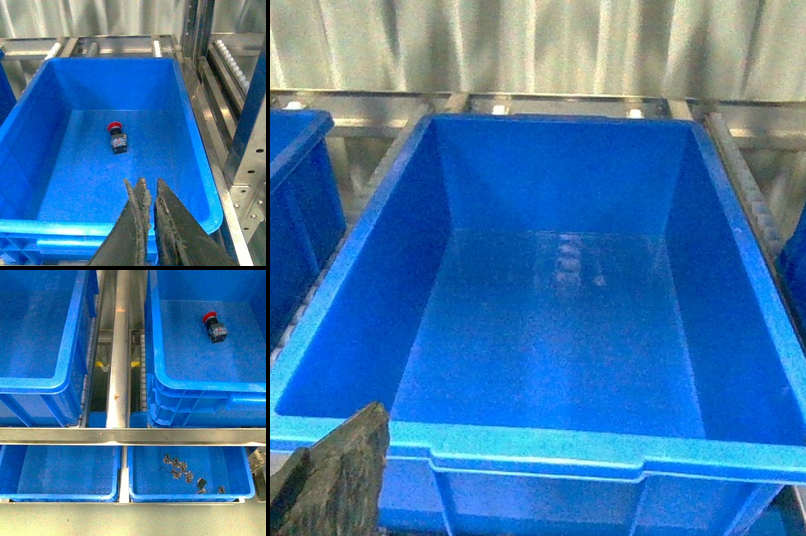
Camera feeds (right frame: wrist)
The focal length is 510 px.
* **forward end effector travel left to the empty crate at x=584, y=451:** 128 millimetres
* **vertical gripper jog to the empty crate at x=584, y=451 in wrist frame:** down: 140 millimetres
